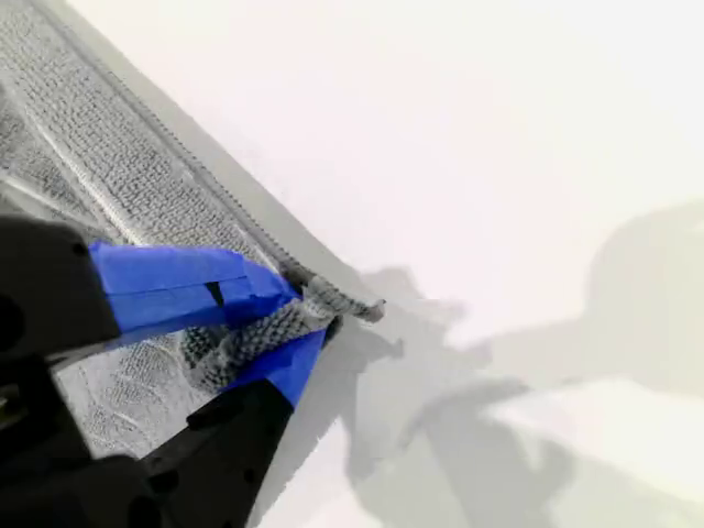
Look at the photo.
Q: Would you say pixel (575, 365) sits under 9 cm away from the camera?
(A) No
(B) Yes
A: A
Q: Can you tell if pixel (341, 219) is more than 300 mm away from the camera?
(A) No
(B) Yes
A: A
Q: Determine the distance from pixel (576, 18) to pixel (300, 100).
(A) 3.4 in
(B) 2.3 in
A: A
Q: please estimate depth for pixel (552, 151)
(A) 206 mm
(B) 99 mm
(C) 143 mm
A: C
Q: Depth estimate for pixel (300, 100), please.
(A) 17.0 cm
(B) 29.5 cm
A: A
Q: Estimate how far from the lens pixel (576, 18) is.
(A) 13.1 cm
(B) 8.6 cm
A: A
